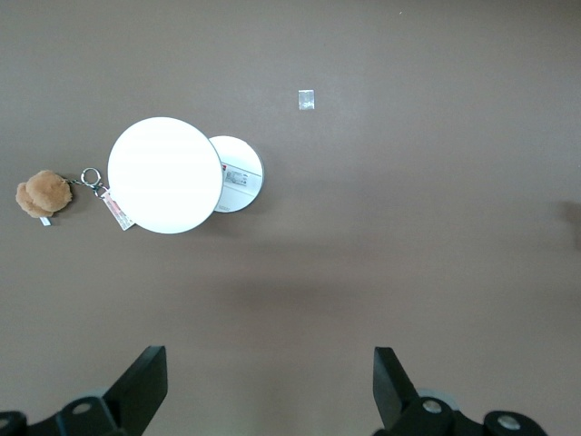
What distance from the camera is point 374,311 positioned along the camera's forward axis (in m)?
0.616

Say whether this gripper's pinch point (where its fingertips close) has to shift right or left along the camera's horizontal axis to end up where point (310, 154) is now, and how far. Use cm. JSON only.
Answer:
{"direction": "right", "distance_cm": 3.7}

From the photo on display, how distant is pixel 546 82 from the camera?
1.816ft

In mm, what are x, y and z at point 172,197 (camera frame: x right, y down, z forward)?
(-122, -25, 353)

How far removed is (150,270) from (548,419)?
0.782m

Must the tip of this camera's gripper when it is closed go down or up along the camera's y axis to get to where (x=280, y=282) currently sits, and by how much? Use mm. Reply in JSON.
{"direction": "down", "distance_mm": 43}

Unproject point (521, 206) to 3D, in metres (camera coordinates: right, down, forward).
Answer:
(0.385, -0.026, 0.588)

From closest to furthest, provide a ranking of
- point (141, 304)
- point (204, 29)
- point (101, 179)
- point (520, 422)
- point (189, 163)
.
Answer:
point (520, 422) < point (189, 163) < point (204, 29) < point (101, 179) < point (141, 304)

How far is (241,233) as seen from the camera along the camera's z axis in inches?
23.25

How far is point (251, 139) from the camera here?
1.847 ft

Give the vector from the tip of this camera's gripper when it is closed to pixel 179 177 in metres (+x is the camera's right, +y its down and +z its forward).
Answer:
(-0.103, -0.106, 0.185)

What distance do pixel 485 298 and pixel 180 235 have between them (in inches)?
21.26

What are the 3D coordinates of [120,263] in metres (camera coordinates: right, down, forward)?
(-0.295, 0.071, 0.596)

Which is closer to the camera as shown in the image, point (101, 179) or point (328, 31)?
point (328, 31)

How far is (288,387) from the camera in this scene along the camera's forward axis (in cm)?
64.0

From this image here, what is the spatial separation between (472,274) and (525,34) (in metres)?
0.390

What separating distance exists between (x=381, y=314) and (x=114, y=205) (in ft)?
1.607

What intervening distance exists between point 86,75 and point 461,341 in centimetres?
77.0

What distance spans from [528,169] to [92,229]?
734mm

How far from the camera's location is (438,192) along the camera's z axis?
582mm

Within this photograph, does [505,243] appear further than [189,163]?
Yes

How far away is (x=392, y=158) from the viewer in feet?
1.876

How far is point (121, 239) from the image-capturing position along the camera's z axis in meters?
0.589

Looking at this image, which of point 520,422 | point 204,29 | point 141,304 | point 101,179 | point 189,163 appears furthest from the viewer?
point 141,304

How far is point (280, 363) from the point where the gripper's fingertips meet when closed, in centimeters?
50.6

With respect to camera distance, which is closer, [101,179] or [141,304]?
[101,179]

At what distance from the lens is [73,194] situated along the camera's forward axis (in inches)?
22.62
